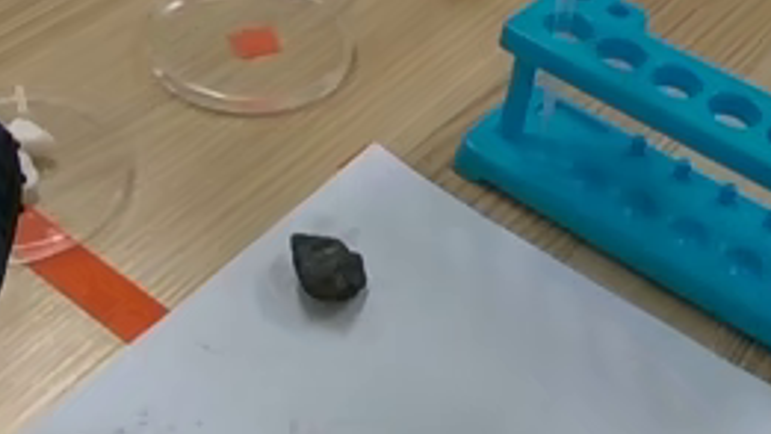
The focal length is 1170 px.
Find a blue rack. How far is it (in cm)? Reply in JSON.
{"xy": [686, 228], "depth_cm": 42.8}
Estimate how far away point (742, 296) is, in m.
0.402
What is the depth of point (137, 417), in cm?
36.4
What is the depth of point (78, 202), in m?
0.431
